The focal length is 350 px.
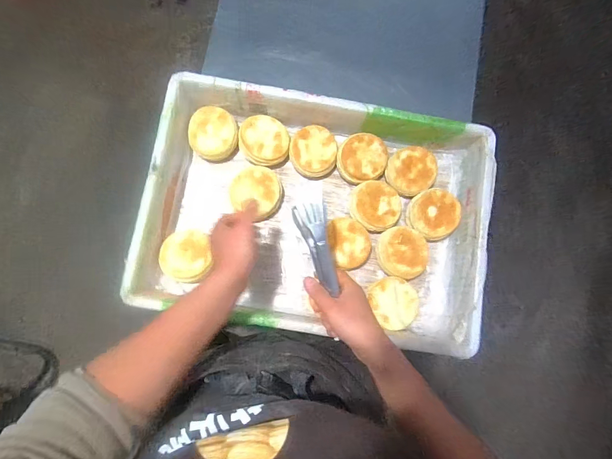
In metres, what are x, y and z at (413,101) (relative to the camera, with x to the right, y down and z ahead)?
(0.254, -0.302, 0.832)

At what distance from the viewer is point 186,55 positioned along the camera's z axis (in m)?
1.56

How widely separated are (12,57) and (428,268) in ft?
6.44

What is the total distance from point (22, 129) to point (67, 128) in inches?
7.19

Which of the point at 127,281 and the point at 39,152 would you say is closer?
the point at 127,281

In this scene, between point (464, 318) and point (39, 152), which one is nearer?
point (464, 318)

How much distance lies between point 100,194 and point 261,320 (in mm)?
1660

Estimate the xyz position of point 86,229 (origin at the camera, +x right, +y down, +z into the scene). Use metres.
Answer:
(-1.148, 0.001, 1.837)

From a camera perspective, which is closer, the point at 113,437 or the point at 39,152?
the point at 113,437

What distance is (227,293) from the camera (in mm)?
457

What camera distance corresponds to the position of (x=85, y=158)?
177.5 centimetres

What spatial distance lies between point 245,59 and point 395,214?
1.672ft

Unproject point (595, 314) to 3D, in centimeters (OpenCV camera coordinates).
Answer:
(42.2, 12.4, 51.2)

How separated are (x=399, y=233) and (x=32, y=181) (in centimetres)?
174.9

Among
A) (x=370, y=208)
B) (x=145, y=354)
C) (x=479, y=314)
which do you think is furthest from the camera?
(x=370, y=208)

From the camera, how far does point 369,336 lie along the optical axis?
0.46 metres

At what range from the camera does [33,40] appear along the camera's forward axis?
1.56 m

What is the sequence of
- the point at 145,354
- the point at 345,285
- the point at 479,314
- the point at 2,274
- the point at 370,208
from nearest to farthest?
1. the point at 145,354
2. the point at 345,285
3. the point at 479,314
4. the point at 370,208
5. the point at 2,274

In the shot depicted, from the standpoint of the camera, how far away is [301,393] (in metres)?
0.43

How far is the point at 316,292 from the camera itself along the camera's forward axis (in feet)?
1.70

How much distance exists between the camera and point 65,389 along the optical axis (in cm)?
31.8

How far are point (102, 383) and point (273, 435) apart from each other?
0.562 ft

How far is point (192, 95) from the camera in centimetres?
67.0
